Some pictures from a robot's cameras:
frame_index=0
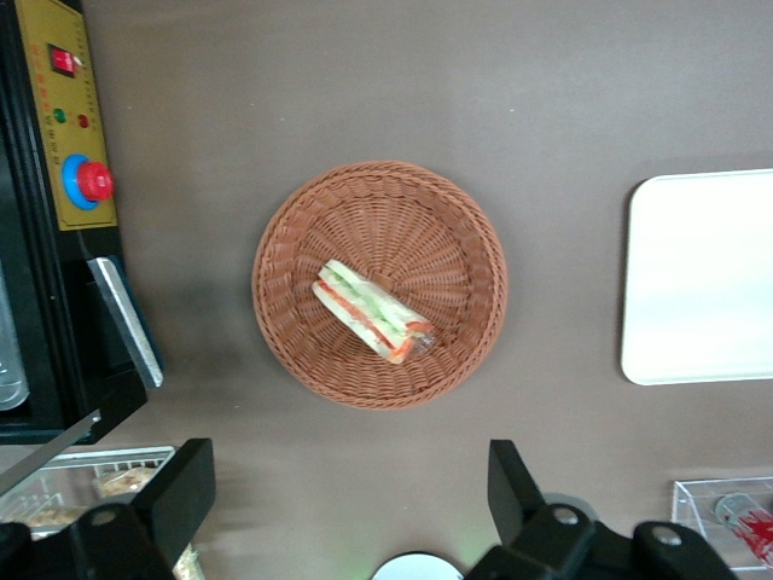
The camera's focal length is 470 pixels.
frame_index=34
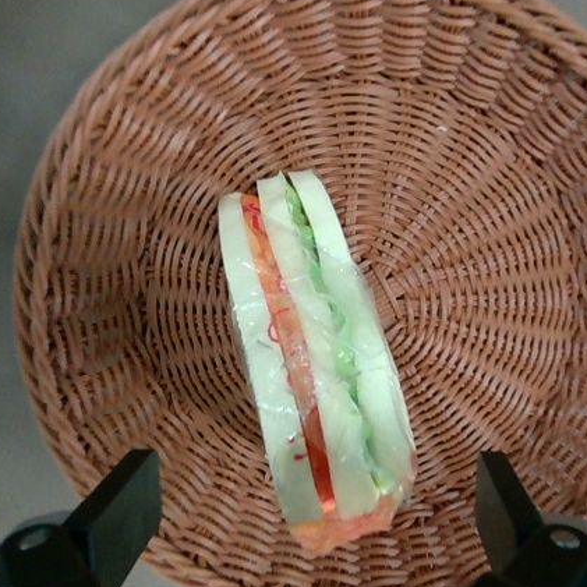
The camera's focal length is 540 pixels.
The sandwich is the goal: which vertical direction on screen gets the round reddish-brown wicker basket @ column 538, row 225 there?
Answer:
Down.
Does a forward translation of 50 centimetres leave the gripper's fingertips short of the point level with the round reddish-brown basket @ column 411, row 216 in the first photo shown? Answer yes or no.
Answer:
No.
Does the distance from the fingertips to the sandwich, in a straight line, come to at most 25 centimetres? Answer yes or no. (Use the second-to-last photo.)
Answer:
No.
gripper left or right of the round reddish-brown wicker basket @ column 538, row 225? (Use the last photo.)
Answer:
Left.
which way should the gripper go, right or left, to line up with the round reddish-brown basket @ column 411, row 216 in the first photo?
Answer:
Right.
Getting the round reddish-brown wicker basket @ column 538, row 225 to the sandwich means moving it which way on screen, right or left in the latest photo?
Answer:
Left.
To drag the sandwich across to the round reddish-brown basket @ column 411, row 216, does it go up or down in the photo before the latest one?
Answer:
Up.
